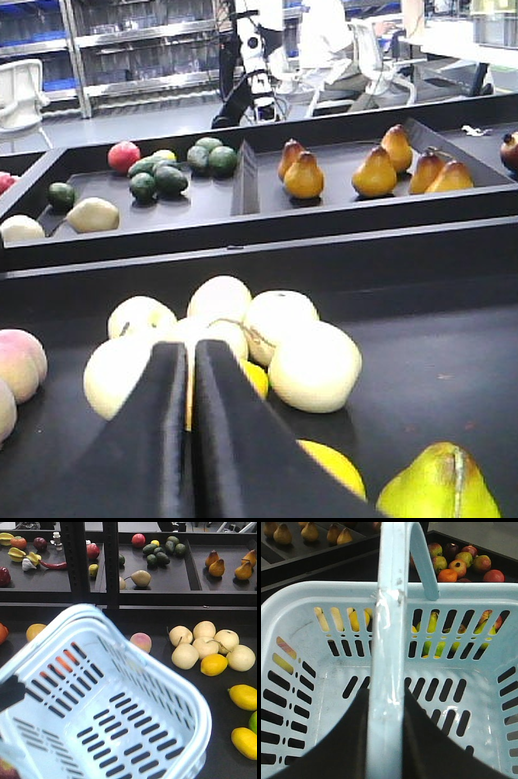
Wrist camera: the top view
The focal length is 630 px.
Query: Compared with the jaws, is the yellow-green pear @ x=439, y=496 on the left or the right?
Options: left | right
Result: right
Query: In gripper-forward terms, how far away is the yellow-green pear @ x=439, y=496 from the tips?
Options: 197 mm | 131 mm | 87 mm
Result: 197 mm
